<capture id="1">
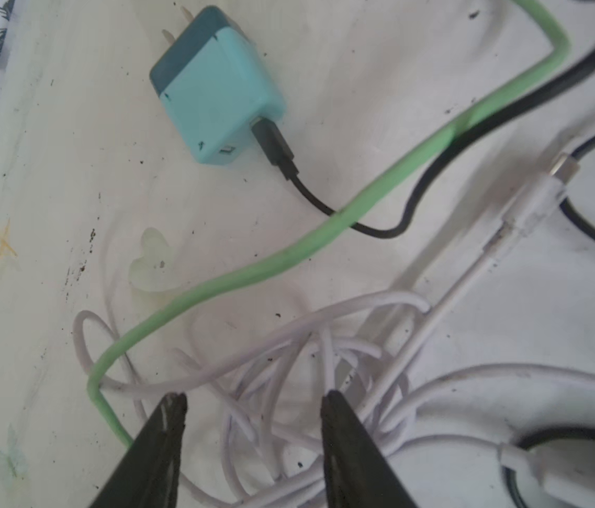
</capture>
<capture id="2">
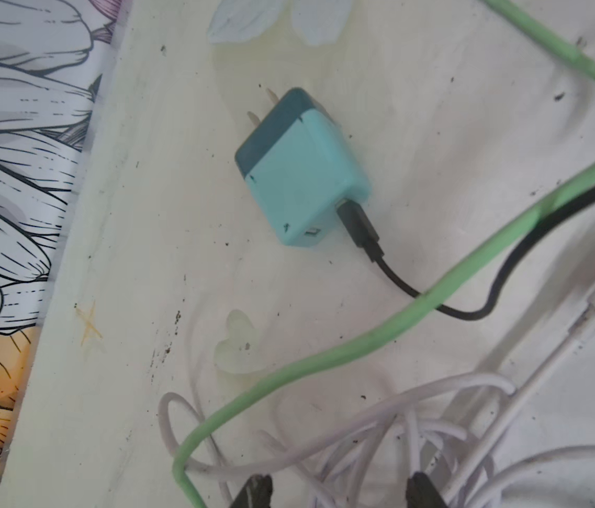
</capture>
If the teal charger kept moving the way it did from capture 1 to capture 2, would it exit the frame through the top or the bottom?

the bottom

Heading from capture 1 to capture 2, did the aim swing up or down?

up

